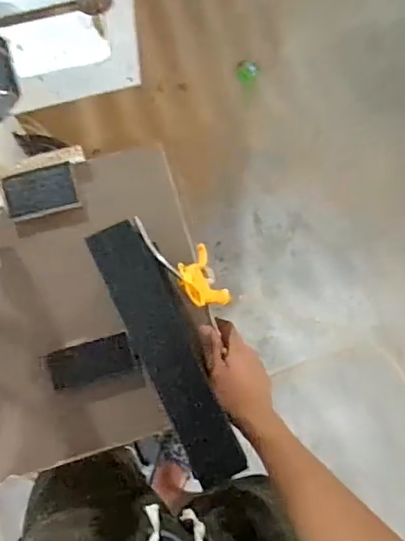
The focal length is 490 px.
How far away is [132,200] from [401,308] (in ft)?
4.877

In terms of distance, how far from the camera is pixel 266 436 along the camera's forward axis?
58.0 cm

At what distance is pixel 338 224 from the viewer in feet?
6.093

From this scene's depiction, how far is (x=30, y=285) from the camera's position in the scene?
25.70 inches

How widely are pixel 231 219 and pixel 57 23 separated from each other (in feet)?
2.493

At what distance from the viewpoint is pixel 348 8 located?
5.601ft

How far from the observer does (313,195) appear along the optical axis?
1.845 meters

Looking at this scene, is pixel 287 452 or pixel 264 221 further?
pixel 264 221

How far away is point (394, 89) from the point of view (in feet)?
5.826

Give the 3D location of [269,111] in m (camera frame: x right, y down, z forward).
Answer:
(0.243, -0.577, 1.802)

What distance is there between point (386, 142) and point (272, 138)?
1.385ft

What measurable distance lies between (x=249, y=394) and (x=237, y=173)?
1031 mm

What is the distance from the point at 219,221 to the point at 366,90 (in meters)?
0.768

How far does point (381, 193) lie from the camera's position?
1907 millimetres

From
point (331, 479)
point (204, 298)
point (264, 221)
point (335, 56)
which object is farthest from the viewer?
point (335, 56)

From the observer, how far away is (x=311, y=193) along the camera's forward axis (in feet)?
6.020

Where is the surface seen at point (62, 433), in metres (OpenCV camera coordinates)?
(-0.183, 0.213, 0.640)

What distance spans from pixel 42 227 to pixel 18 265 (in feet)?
0.194

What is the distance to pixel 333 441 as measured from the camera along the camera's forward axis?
1733mm

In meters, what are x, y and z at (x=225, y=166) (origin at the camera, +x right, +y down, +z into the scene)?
(0.074, -0.328, 1.564)

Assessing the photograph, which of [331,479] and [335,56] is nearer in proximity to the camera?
[331,479]

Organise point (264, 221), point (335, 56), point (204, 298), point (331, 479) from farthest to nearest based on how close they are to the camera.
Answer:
point (335, 56) > point (264, 221) > point (204, 298) > point (331, 479)
